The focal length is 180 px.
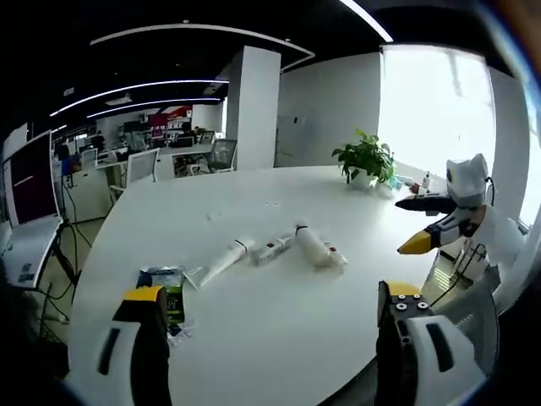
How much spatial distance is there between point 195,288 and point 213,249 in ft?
0.44

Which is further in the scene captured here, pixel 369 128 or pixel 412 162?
pixel 369 128

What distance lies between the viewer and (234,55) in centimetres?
256.2

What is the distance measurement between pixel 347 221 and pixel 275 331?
0.49 metres

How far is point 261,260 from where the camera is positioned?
0.39 metres

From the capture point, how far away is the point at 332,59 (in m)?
2.42

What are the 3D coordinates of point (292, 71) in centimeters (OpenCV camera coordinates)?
(43.4, -313.5, 339.0)

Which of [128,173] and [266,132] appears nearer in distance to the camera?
[128,173]

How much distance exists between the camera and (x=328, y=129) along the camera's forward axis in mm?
2920

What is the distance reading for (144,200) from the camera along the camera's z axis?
66.9cm

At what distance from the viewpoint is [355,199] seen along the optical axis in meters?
0.83

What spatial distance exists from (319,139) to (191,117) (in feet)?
12.65

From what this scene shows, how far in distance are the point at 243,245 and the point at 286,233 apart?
15.3cm

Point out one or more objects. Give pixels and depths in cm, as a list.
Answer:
- potted plant (365,159): 90.1 cm
- fat white bottle (314,246): 41.9 cm
- small flat box (272,249): 41.4 cm
- green packet (169,292): 28.0 cm
- big white round table (278,320): 25.9 cm
- white tube (221,260): 37.0 cm

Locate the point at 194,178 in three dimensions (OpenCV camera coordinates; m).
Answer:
(-0.480, -0.154, 1.004)

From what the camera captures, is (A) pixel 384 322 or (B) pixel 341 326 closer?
(A) pixel 384 322

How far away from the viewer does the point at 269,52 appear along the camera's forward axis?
2.42 meters

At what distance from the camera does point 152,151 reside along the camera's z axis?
4.841ft
